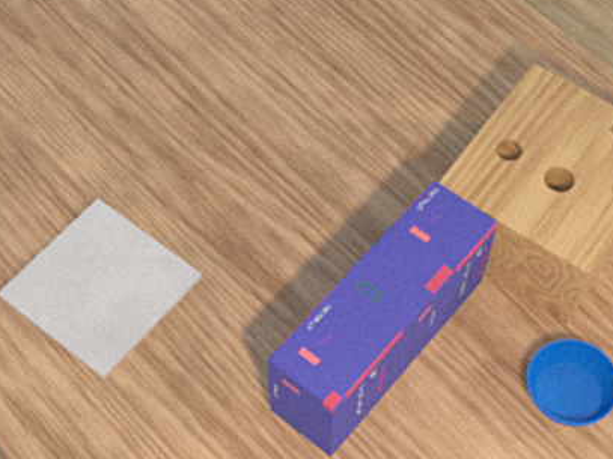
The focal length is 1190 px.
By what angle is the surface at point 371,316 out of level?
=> About 0°
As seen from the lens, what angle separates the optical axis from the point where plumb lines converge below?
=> About 31°
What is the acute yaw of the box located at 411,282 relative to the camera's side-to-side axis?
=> About 50°
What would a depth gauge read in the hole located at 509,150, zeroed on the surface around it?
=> About 2.1 centimetres
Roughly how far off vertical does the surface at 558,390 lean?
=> About 90°
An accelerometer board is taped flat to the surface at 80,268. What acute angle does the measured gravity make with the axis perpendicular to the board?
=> About 0°
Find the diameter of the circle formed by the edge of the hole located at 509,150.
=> About 2.0 centimetres
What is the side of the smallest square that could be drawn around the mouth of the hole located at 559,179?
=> About 2.2 centimetres
